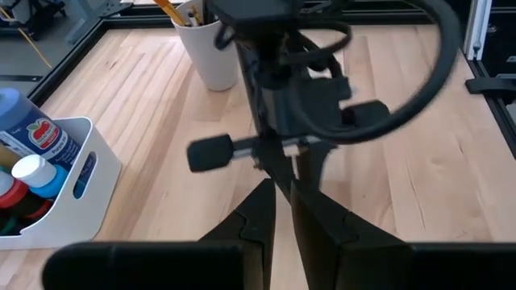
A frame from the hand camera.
The approach-axis offset between the TCP and the big blue bottle @ (31, 134) is 15.8 centimeters.
The sideways correction needed to align the end effector with the big blue bottle @ (31, 134) is 24.7 centimeters to the left.
The lateral shift required before the jaws line up with the white cup is 7.9 centimeters to the left.
The camera is separated from the white cup by 39.9 centimeters.
